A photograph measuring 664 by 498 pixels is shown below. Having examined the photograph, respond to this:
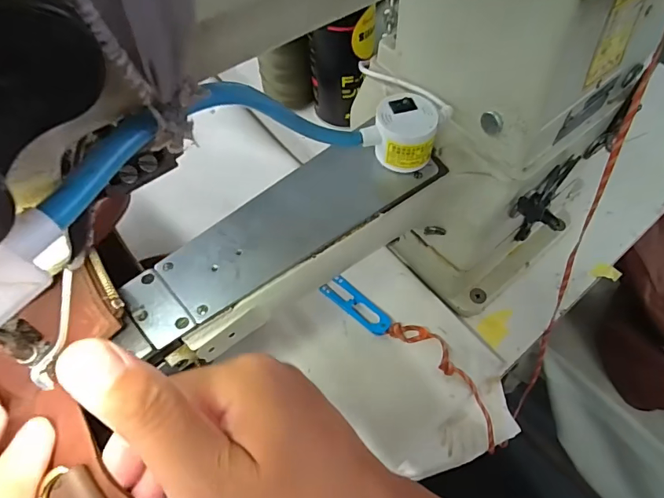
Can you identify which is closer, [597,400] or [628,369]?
[628,369]

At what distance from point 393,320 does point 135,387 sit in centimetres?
24.2

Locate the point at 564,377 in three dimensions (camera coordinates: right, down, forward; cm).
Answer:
(33.1, 18.3, 57.2)

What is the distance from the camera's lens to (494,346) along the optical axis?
36.8 centimetres

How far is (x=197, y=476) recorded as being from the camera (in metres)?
0.15

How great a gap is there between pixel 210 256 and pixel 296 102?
319 millimetres

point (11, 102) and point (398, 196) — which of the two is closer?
point (11, 102)

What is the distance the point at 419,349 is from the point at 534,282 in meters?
0.14

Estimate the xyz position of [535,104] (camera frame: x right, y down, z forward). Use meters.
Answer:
(0.110, -0.077, 0.230)

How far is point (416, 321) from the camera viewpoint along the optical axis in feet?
1.18

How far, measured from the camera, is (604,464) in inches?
24.38

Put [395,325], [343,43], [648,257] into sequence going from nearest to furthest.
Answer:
[395,325] < [343,43] < [648,257]

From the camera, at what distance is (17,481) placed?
0.18 meters

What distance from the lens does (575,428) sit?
2.001 feet

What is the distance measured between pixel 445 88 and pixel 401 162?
6.1cm

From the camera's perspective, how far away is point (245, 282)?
241mm

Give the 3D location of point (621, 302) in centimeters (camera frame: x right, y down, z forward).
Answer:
(38.1, 7.0, 52.6)

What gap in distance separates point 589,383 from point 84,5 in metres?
0.65

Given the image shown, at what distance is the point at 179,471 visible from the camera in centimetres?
14.7

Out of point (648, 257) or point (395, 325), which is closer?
point (395, 325)

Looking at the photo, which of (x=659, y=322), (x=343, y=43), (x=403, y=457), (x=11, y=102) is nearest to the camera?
(x=11, y=102)

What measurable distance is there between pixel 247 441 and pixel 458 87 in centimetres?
23.0

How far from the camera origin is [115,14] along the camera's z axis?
0.10 meters
